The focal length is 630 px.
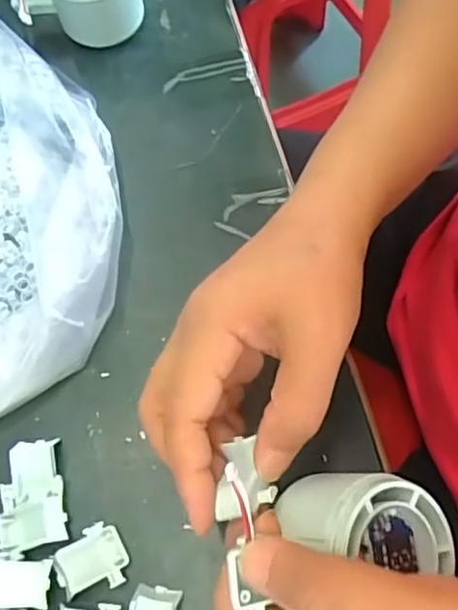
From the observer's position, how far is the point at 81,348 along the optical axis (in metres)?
0.34

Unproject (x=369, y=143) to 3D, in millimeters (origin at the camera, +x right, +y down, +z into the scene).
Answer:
(62, -72, 277)

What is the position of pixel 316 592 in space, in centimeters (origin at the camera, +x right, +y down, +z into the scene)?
(2.8, 9.2, 20.3)

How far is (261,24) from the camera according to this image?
92.8 cm

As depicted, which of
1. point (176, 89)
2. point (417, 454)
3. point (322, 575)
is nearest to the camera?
point (322, 575)

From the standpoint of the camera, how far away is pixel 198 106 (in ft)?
1.35

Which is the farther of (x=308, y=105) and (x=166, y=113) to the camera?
(x=308, y=105)

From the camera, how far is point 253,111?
1.310ft

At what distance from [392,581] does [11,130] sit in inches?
13.05

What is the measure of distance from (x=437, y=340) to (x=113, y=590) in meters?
0.23

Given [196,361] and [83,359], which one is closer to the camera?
[196,361]

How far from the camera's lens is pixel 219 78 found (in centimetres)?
42.1

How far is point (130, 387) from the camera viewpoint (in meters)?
0.34

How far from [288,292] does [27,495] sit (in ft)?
0.57

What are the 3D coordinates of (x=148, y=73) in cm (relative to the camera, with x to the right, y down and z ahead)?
(-5.4, -15.7, 42.7)

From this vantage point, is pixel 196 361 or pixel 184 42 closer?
pixel 196 361

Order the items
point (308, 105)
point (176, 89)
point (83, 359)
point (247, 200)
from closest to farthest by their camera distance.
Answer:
point (83, 359), point (247, 200), point (176, 89), point (308, 105)

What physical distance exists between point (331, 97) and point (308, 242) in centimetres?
93.6

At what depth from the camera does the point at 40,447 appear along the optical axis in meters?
0.33

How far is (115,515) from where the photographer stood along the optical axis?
315 millimetres

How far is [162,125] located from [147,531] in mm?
244

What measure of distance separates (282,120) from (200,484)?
0.96 metres

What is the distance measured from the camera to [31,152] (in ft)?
1.28
